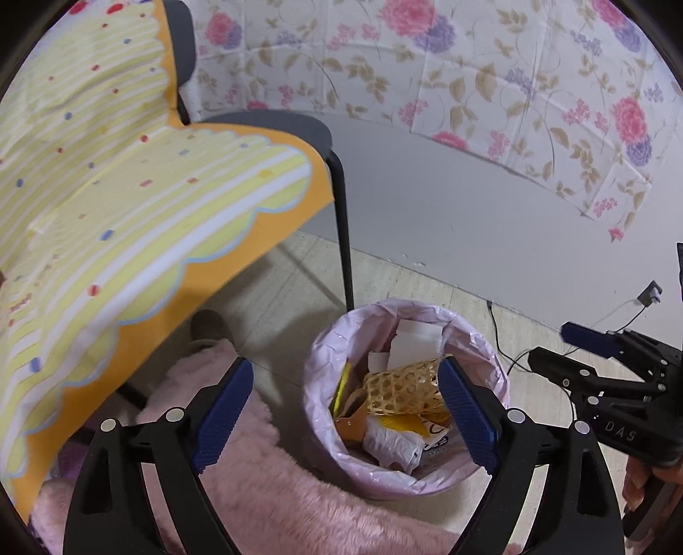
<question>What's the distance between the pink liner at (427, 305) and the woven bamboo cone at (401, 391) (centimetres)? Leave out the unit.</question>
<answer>12.9</answer>
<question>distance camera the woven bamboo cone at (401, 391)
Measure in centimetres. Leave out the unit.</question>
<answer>33.2</answer>
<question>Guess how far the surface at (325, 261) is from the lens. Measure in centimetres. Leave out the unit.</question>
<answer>79.2</answer>
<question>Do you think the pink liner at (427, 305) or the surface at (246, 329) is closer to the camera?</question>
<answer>pink liner at (427, 305)</answer>
